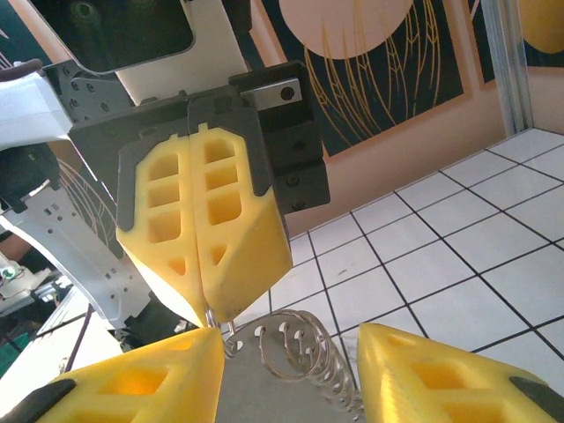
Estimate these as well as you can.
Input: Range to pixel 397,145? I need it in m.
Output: 0.754 meters.
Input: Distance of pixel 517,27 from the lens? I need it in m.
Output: 0.648 meters.
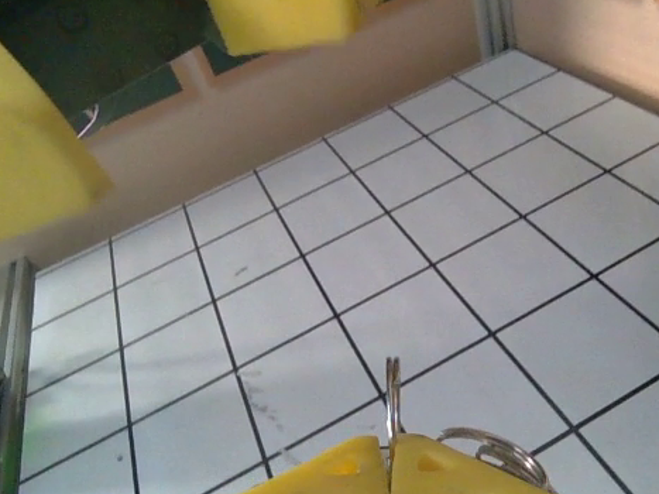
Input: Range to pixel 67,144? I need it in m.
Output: 0.064 meters.
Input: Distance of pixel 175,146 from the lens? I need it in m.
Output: 0.744 meters.
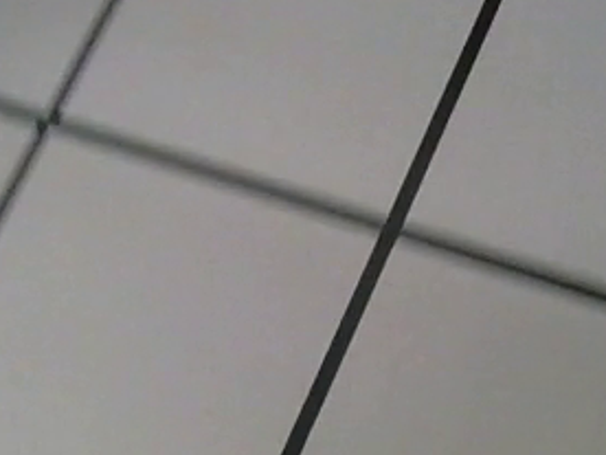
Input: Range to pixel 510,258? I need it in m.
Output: 0.188 meters.
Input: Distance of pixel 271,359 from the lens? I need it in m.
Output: 0.191 meters.
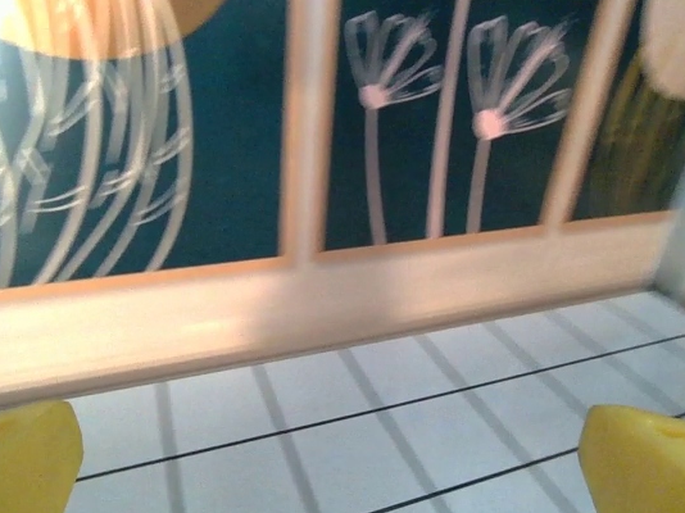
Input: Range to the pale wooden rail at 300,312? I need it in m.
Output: 0.574 meters.
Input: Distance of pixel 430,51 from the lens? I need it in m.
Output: 0.497 meters.
